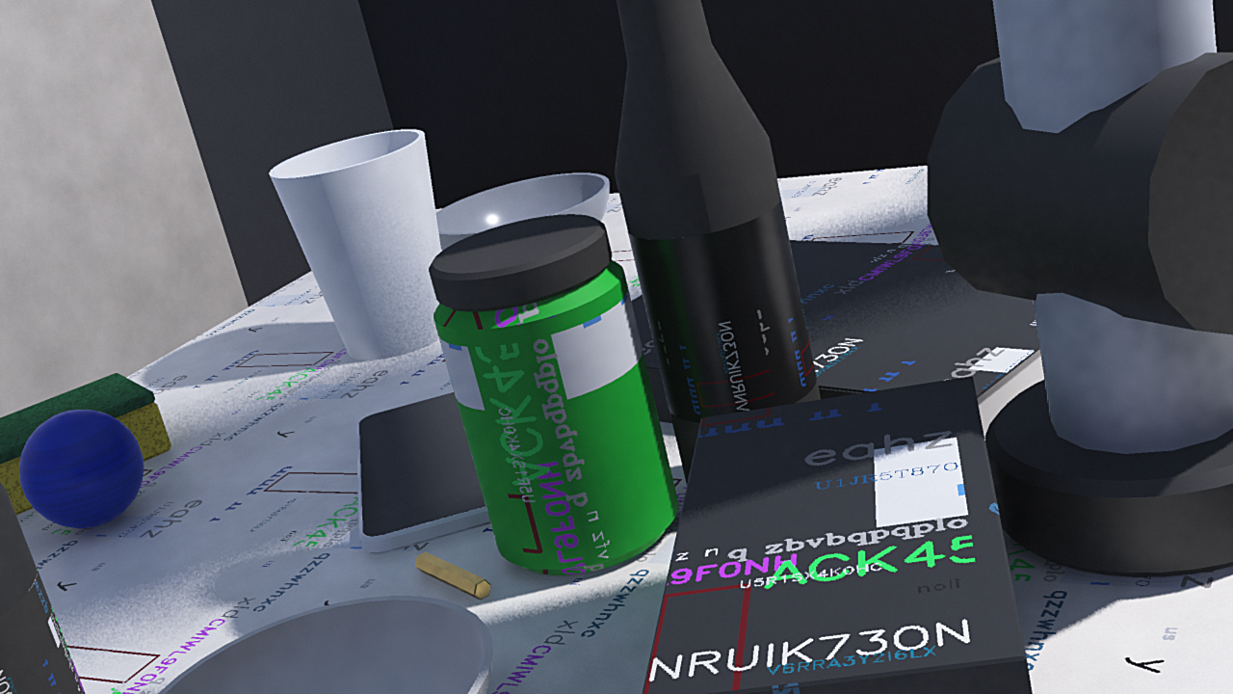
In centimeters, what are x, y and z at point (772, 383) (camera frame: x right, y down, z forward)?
(5.9, 1.4, 60.5)

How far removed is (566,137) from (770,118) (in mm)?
684

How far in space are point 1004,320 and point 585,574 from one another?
0.706 ft

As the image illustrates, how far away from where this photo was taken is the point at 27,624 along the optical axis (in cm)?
41.0

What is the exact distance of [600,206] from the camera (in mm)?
1000

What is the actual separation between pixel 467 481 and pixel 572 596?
4.71 inches

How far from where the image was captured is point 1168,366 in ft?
1.667

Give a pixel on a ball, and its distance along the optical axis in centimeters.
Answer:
[81,468], 73.8 centimeters

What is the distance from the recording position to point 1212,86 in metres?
0.468

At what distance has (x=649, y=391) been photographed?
1.999ft

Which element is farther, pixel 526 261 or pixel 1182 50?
pixel 526 261

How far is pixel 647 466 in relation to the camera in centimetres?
60.3

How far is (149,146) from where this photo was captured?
131.0 cm

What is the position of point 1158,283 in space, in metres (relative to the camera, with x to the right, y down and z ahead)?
(0.160, -0.019, 0.470)

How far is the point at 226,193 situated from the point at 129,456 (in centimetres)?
376.8

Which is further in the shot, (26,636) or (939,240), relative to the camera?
(939,240)

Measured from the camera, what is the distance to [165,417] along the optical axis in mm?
905

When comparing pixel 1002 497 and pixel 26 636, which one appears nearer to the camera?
pixel 26 636
